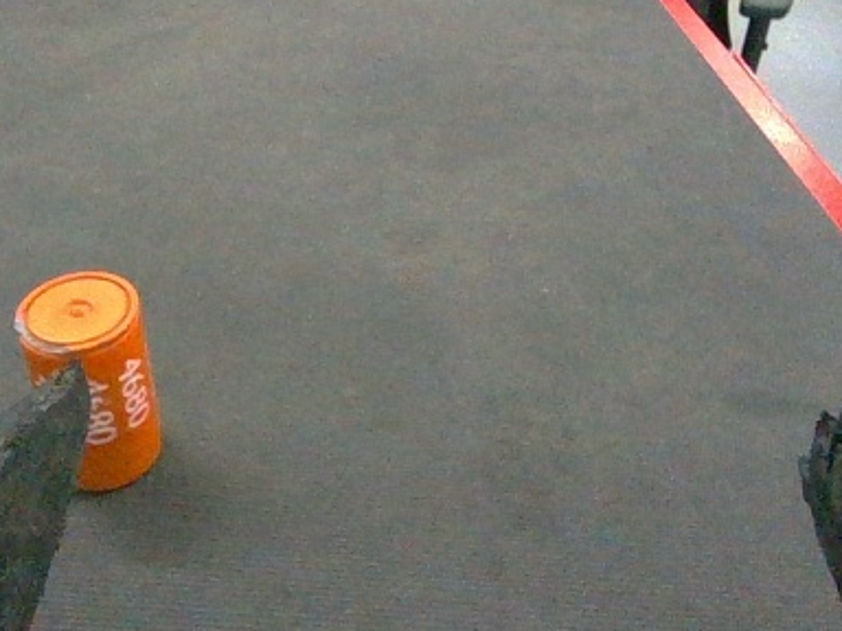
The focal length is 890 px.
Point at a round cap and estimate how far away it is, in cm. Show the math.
Position in the image: (82, 310)
Endpoints: (18, 311), (134, 311)
Size in the image = 134 − 18 = 116 px
True size ≈ 4.4 cm
Distance from the camera = focal length × true size ÷ size in the image = 890 × 4.4 ÷ 116 = 33.8 cm
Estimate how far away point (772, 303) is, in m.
0.480
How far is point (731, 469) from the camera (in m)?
0.378
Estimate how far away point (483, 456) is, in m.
0.380
